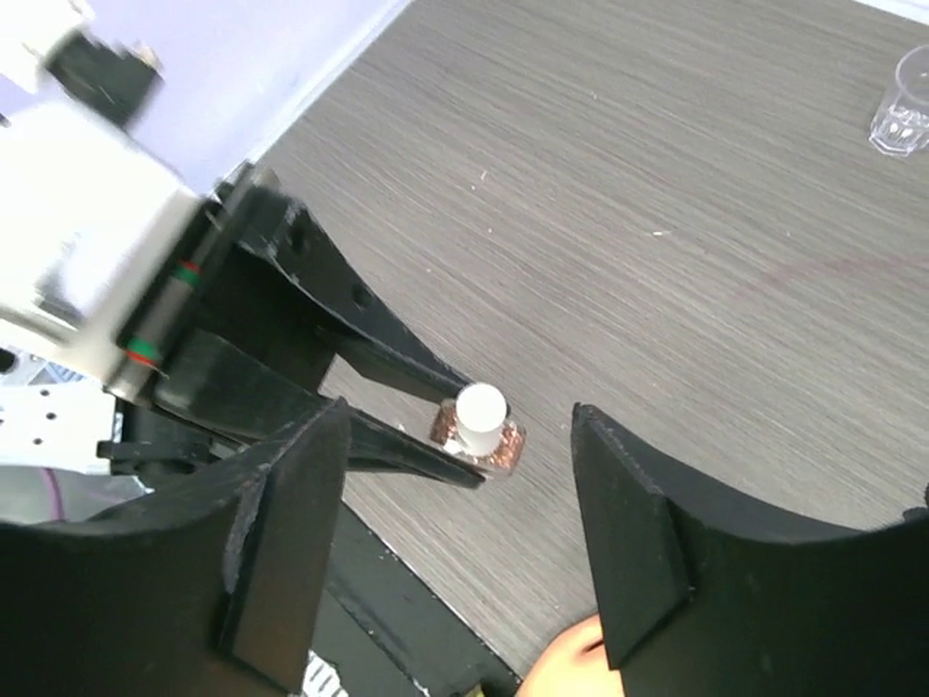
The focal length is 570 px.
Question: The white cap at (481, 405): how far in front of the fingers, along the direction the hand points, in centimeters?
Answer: 1.7 cm along the approach axis.

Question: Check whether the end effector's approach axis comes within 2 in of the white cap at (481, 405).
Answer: Yes

